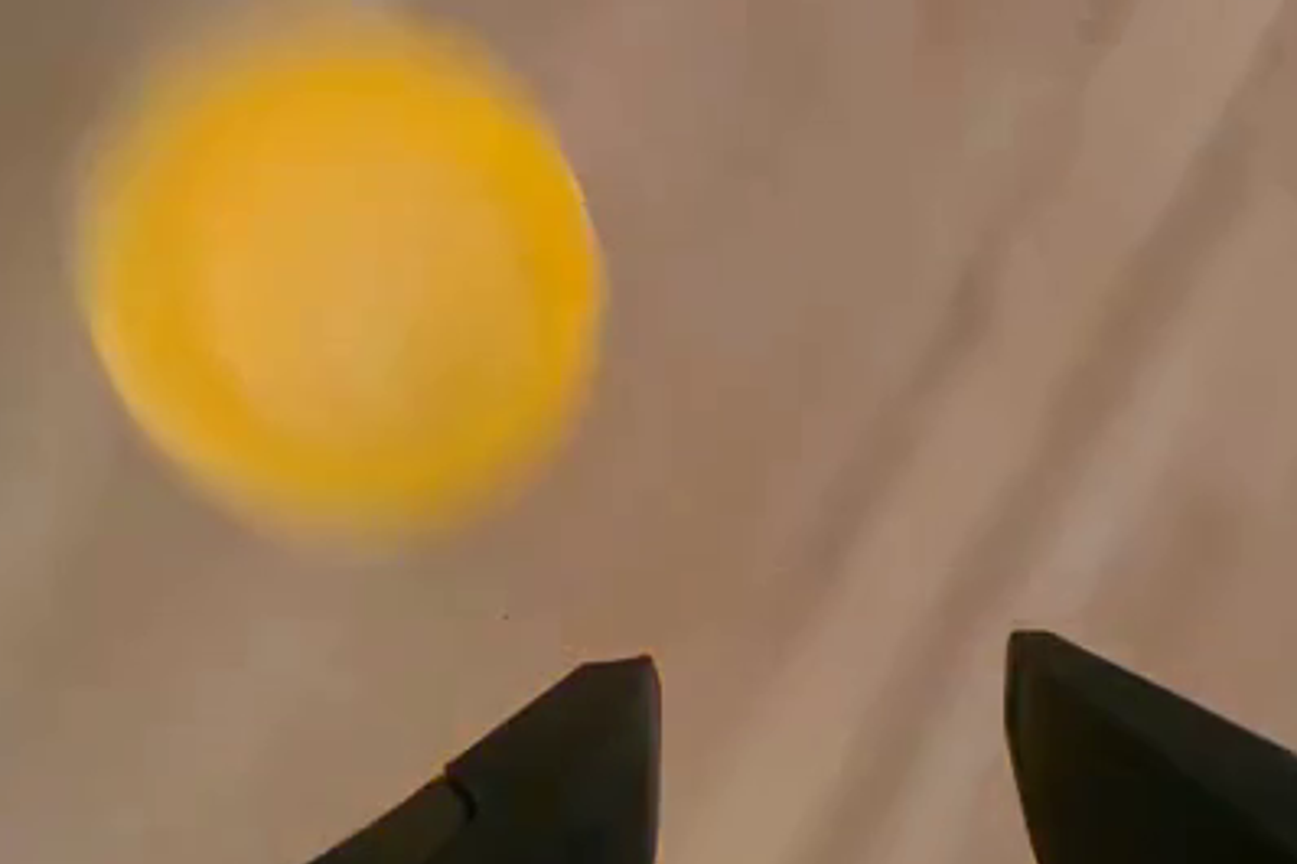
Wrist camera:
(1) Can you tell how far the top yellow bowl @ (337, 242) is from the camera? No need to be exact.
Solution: 30 centimeters
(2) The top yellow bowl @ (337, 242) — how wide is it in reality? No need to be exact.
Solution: 12 centimeters
